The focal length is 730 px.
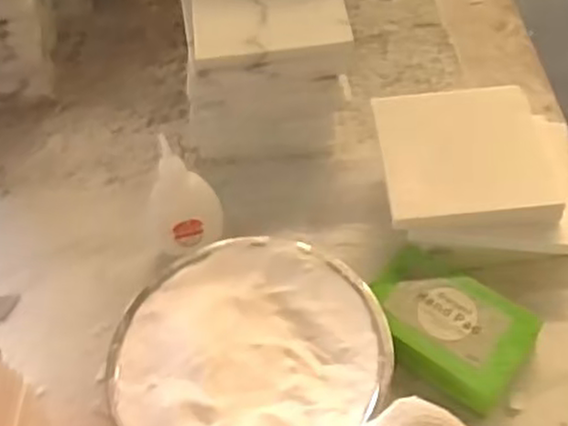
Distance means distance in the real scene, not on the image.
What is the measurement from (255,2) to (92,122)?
18.0cm

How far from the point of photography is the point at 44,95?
0.589m

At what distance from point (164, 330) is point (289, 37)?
19.5 centimetres

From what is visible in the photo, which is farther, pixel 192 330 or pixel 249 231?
pixel 249 231

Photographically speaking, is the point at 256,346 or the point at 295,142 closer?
the point at 256,346

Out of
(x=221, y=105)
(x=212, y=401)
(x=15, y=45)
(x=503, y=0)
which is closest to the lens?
(x=212, y=401)

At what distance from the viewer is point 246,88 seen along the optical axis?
0.479 metres

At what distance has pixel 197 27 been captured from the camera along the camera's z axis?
1.538ft

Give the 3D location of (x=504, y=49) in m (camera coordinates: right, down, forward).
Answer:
(0.186, -0.138, 0.607)

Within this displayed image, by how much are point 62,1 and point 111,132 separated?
6.15 inches

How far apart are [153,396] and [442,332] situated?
0.161m

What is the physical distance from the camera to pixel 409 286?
432mm

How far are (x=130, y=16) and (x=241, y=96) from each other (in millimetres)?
238

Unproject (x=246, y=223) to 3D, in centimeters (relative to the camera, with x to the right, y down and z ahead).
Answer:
(-2.5, 0.7, 50.0)

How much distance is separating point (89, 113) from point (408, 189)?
0.285 metres

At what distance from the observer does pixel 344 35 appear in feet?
1.513

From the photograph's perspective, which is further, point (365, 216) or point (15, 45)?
point (15, 45)

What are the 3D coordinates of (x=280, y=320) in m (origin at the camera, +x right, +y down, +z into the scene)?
(-0.002, 0.062, 0.429)

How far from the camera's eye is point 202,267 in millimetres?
440

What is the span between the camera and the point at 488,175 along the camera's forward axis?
43.3 cm

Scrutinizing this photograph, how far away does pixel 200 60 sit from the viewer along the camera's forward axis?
17.90 inches

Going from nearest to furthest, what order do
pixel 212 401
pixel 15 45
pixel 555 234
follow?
pixel 212 401, pixel 555 234, pixel 15 45

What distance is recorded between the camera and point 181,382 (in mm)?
392
